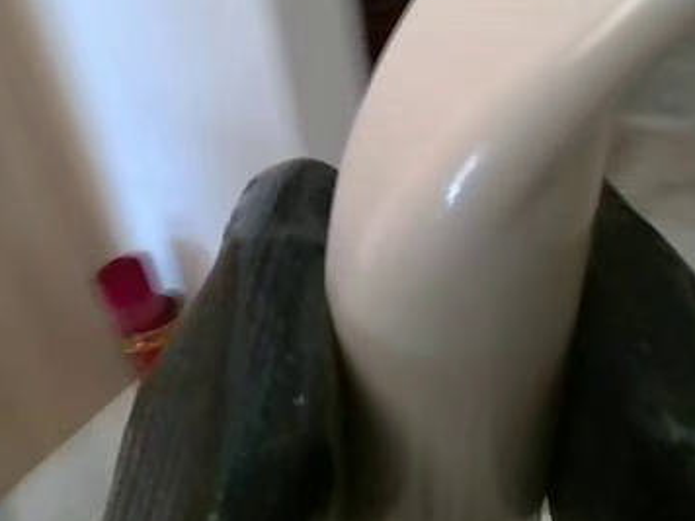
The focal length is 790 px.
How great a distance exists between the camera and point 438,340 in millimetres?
59

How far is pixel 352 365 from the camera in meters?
0.063

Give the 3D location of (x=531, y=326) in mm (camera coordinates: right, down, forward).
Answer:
(14, 5, 60)

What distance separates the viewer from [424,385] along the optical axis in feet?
0.204

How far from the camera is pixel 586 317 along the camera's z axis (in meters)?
0.067

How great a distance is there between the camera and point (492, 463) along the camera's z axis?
68mm

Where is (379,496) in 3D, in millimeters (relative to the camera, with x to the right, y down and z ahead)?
(3, 20, 71)

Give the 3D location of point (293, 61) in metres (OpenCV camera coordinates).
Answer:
(-0.059, -0.218, 0.841)

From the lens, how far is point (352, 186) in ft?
0.198

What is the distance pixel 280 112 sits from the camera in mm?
863

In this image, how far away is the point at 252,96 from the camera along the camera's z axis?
87.3 cm

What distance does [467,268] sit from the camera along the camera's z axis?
0.056m
